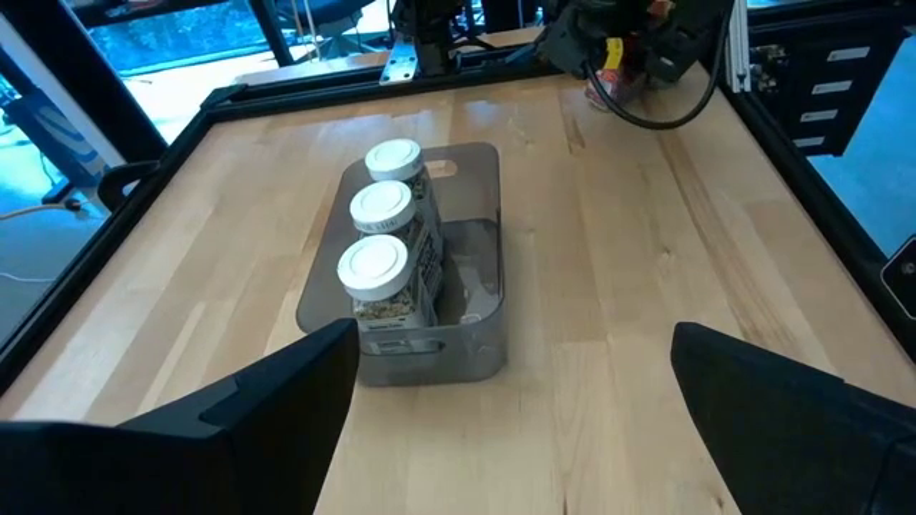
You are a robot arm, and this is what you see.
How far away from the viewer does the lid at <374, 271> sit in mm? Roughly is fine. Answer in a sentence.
It's about 278mm away.
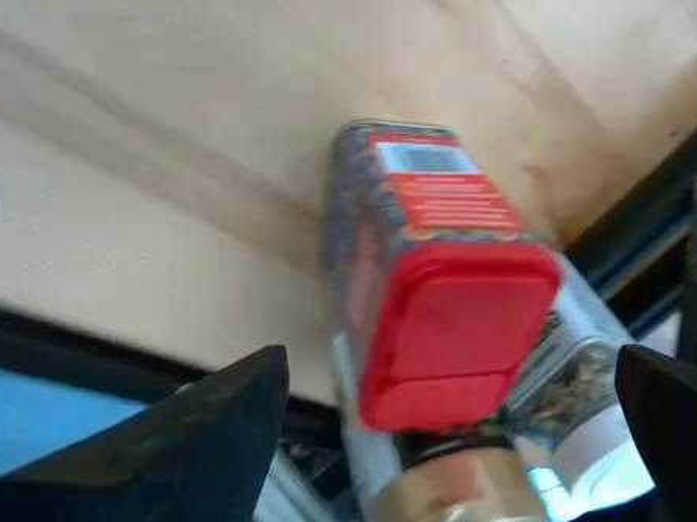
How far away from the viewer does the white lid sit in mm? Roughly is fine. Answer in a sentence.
It's about 154mm away.
